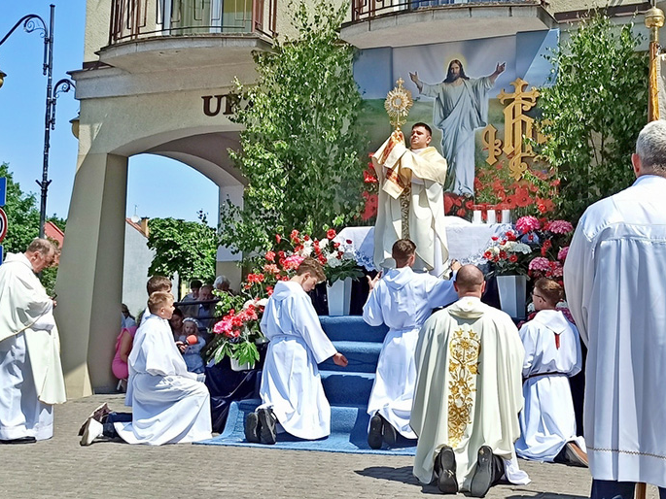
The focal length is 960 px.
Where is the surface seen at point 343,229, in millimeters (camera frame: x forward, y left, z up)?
(11612, -131, 242)

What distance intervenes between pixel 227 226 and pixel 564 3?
208 inches

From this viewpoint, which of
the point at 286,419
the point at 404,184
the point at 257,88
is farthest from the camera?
the point at 257,88

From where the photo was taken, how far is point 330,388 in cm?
943

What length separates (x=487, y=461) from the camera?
6464 millimetres

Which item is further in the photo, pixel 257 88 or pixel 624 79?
pixel 257 88

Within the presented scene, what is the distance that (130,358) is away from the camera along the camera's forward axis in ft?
29.8

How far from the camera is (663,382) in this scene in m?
4.12

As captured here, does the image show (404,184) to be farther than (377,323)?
Yes

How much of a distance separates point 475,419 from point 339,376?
2.87 meters

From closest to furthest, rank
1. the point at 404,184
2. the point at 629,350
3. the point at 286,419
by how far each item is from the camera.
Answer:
1. the point at 629,350
2. the point at 286,419
3. the point at 404,184

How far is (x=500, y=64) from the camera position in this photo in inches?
481

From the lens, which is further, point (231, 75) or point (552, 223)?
point (231, 75)

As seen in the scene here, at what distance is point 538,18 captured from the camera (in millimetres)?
11686

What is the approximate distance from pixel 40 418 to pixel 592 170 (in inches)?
258

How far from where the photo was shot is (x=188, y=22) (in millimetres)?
14387

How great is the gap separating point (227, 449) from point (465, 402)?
2715 millimetres

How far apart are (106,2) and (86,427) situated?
813 cm

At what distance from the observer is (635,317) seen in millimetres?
4207

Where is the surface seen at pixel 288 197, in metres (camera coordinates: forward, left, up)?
(12.72, 0.59, 0.69)

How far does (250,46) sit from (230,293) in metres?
3.44

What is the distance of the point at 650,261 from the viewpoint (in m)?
4.17

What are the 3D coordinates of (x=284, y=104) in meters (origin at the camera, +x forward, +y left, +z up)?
(12.75, 0.65, 1.94)
